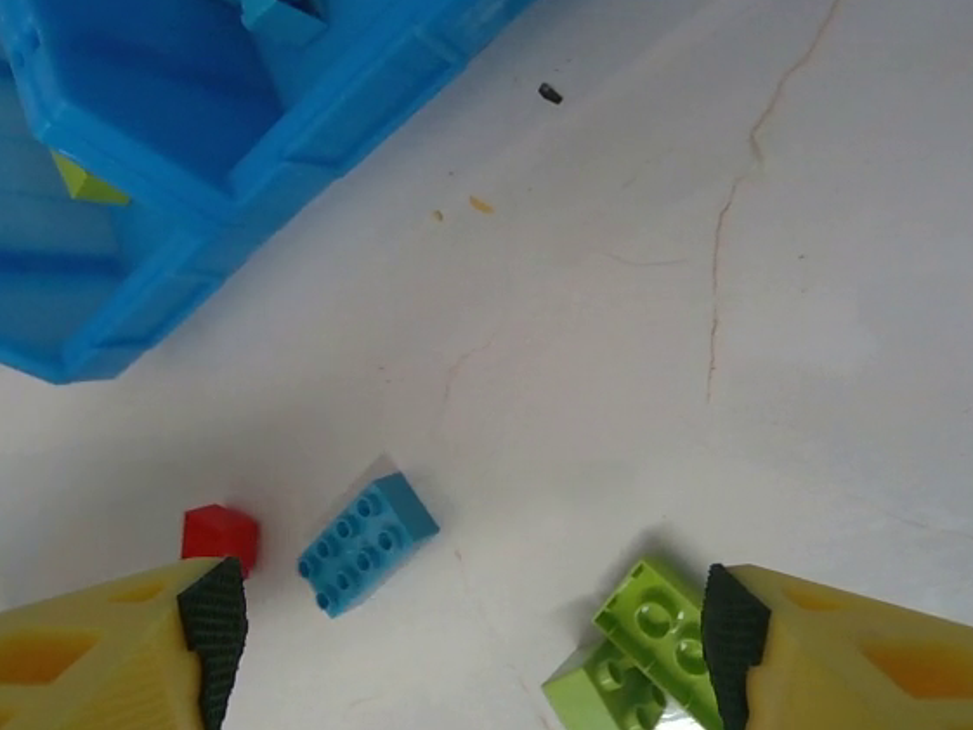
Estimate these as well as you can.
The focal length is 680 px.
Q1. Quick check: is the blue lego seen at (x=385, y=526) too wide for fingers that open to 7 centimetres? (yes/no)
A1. no

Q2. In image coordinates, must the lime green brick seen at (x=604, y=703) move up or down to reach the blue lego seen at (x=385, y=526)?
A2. up

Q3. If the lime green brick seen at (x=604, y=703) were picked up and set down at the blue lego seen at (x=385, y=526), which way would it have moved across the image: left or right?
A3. left

